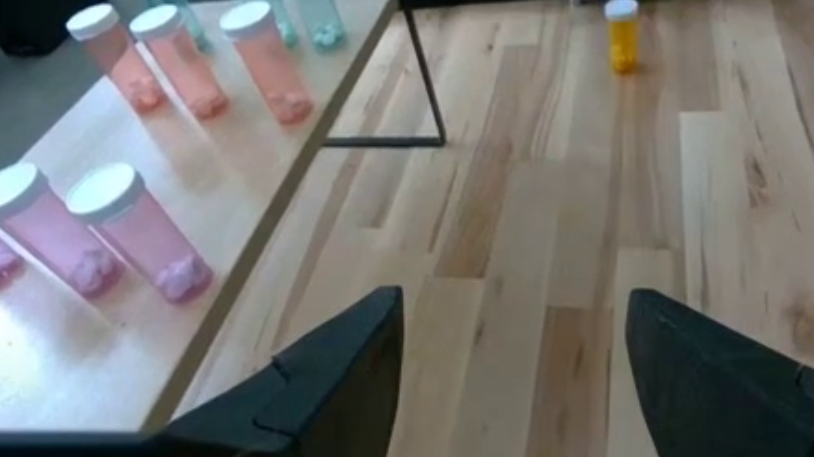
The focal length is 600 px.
Question: hand left of the white cap near [110, 186]?
Answer: No.

Question: Which side of the bottle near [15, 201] are the jaws on in the picture, left or right?
Answer: right

Question: Is advancing the gripper 20 centimeters enough to take its fingertips past the white cap near [110, 186]?
Answer: Yes.

